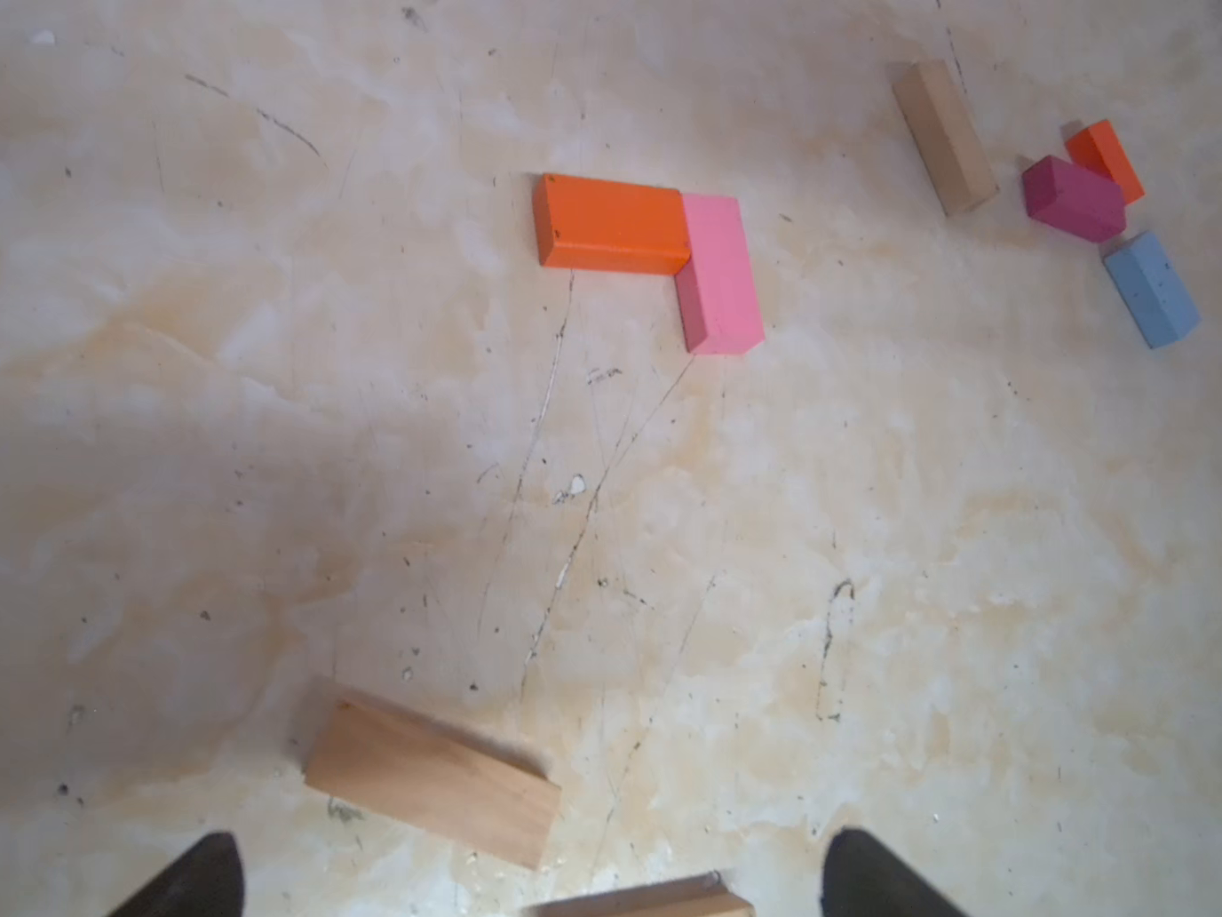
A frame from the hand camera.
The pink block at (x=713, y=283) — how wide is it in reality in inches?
1.3 in.
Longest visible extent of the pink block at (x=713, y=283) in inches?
2.5 in.
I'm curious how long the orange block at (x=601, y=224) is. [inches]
2.5 in.
